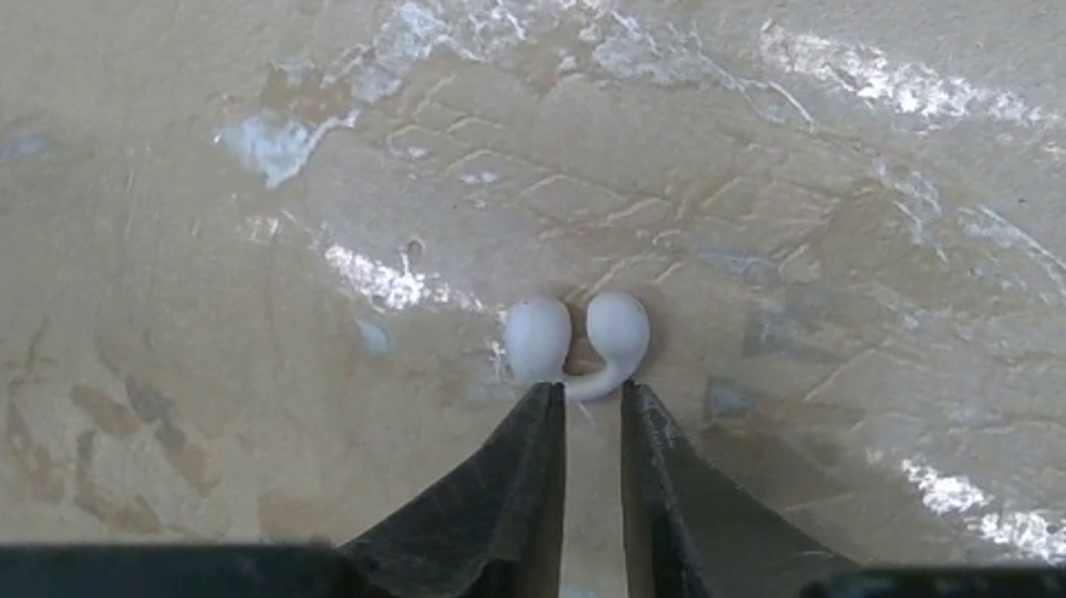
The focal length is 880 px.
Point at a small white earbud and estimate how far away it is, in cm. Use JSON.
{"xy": [539, 323], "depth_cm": 17.4}
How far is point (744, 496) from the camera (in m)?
0.094
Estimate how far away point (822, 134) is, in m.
0.163
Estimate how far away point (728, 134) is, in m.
0.167
